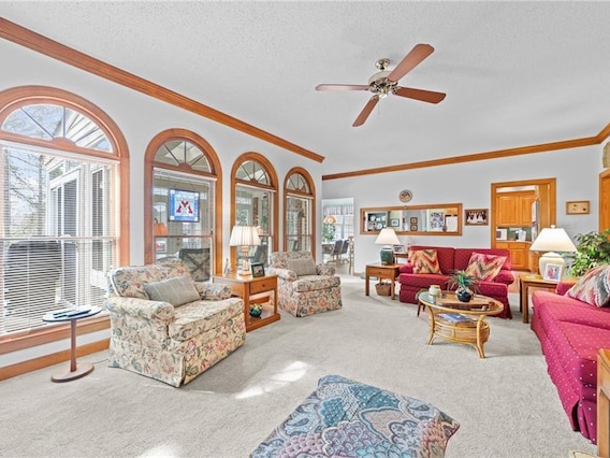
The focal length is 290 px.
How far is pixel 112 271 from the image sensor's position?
2.63m

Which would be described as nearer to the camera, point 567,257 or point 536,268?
point 567,257

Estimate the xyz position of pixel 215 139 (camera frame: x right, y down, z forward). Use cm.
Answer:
(-127, -127, 411)

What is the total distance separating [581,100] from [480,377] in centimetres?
359

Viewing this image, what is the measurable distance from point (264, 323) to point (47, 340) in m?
2.08

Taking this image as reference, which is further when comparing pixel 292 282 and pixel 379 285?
pixel 379 285

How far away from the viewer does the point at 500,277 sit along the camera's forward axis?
4.16 meters

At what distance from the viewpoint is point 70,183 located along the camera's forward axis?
111 inches

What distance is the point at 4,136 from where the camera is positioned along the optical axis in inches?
94.1

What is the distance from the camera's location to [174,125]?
3.60 metres

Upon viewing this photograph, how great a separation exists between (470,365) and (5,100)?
455cm

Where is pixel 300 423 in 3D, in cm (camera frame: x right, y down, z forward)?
(-2, 79, 118)

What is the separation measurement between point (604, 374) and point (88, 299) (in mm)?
3908

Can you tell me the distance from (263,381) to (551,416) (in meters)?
1.98

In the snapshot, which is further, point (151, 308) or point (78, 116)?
point (78, 116)

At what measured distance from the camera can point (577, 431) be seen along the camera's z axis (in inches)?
67.6

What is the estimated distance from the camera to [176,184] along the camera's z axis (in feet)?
12.2

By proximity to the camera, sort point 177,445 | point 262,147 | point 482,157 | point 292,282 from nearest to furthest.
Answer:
1. point 177,445
2. point 292,282
3. point 262,147
4. point 482,157

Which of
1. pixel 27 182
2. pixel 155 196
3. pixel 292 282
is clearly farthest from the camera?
pixel 292 282

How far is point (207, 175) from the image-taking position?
4.02 m

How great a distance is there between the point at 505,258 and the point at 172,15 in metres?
4.97

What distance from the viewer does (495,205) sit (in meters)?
5.78

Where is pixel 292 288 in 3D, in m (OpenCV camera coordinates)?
(-0.17, 0.84, 4.08)
